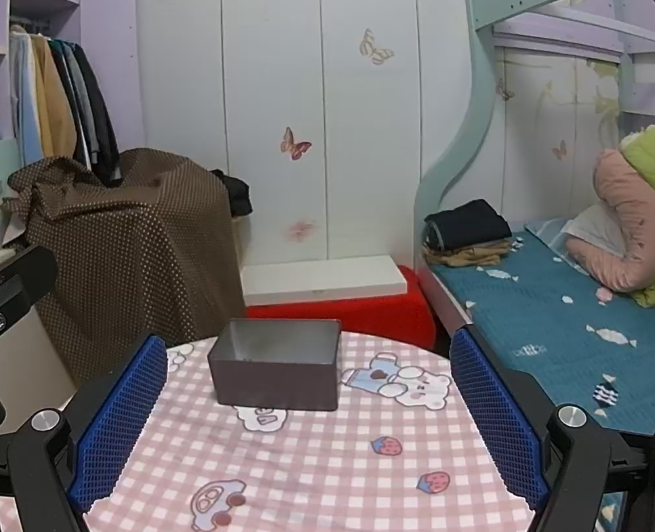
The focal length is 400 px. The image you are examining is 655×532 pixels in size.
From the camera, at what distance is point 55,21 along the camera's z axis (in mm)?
1192

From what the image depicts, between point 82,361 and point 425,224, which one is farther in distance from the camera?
point 425,224

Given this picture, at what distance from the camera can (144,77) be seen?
4.714 feet

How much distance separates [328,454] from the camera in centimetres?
38.3

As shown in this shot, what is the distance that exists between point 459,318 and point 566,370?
43.4 cm

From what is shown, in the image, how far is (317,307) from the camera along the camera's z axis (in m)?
1.47

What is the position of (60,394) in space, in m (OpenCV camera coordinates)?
(-0.808, 0.417, 1.008)

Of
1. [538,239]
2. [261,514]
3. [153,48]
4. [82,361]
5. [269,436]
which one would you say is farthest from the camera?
[538,239]

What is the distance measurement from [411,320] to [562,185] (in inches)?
40.78

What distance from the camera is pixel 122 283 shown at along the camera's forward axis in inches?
36.31

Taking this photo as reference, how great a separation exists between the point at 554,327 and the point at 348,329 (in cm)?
73.5

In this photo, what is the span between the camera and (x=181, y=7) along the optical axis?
4.404 ft

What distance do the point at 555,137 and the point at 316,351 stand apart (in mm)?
1713

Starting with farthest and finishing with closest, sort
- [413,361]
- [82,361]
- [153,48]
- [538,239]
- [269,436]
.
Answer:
[538,239]
[153,48]
[82,361]
[413,361]
[269,436]

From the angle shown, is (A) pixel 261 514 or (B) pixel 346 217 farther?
(B) pixel 346 217

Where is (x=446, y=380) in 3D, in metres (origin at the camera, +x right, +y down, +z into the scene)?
(0.150, 0.145, 0.481)

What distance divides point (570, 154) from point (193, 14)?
1827 mm

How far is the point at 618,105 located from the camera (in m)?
1.58

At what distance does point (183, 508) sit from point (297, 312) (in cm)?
116.6

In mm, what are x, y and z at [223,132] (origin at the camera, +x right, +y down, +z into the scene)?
(-425, -544, 1557)

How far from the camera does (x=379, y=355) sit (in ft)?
1.79

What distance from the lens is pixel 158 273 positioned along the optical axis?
35.77 inches

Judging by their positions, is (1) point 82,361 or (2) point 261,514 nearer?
(2) point 261,514
